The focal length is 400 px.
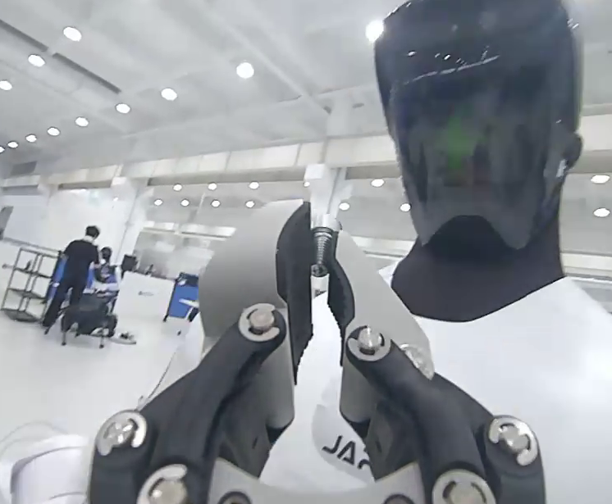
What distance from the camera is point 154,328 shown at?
649.6 cm

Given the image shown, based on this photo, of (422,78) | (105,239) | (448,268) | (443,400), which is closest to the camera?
(443,400)

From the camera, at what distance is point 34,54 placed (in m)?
5.274

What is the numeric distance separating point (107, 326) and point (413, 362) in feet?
19.302

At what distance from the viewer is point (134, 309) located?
6543 mm

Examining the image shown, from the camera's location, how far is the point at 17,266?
213.46 inches

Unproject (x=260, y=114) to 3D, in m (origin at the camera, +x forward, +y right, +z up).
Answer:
(5.745, -0.672, 2.036)

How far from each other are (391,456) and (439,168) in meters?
0.283

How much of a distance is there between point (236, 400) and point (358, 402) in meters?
0.028

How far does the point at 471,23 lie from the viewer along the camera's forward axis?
267mm

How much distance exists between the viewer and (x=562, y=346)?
0.251m

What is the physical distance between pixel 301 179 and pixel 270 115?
1.314 meters

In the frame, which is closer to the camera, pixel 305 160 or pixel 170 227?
pixel 305 160

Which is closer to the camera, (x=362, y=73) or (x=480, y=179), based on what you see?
(x=480, y=179)

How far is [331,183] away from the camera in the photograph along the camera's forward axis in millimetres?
6340

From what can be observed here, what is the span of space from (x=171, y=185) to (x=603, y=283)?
22.936 feet

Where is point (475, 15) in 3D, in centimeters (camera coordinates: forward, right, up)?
(26.3, 11.9, 16.7)

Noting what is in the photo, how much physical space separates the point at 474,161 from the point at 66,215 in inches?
290.70

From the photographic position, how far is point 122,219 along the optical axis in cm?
673.8

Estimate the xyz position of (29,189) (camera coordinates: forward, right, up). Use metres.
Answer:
(6.610, -4.723, 1.060)

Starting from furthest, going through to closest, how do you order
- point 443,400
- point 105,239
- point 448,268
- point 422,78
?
1. point 105,239
2. point 448,268
3. point 422,78
4. point 443,400

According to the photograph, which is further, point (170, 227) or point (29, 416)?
point (170, 227)

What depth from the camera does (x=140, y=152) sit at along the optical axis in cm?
703.2
